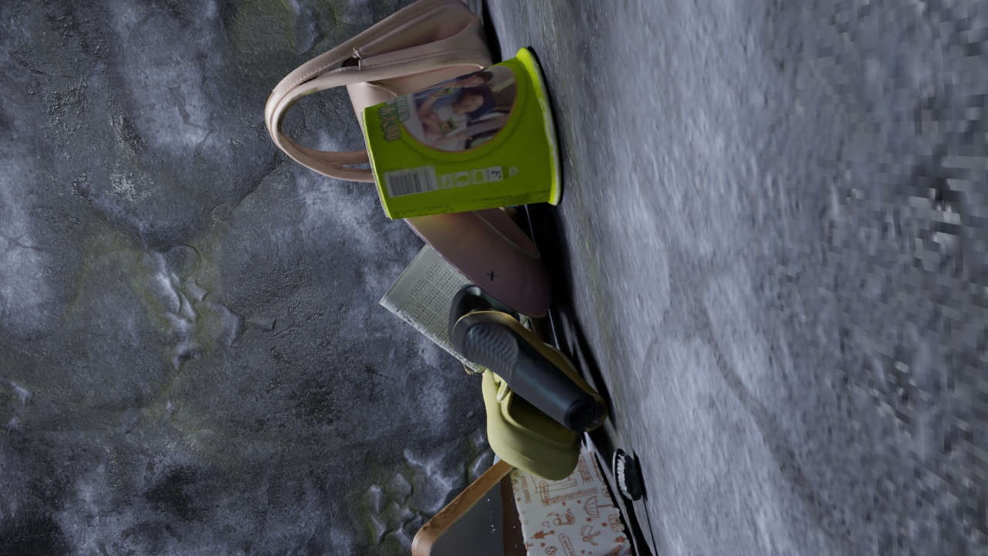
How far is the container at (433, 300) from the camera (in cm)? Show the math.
Edge pixels: (383, 295), (483, 369)
True size ≈ 11.7 cm
Size in the image = √((483 - 383)² + (369 - 295)²) = 124 px
Focal length ≈ 710 px
Depth = focal length × true size / size in the image = 710 × 11.7 / 124 = 67.0 cm
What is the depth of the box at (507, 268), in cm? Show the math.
Edge pixels: (516, 209), (517, 311)
True size ≈ 10.8 cm
Size in the image = √((517 - 516)² + (311 - 209)²) = 102 px
Depth = focal length × true size / size in the image = 710 × 10.8 / 102 = 75.2 cm
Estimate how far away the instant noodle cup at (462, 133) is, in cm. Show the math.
Edge pixels: (370, 166), (554, 122)
True size ≈ 13.3 cm
Size in the image = √((554 - 370)² + (166 - 122)²) = 189 px
Depth = focal length × true size / size in the image = 710 × 13.3 / 189 = 50.0 cm
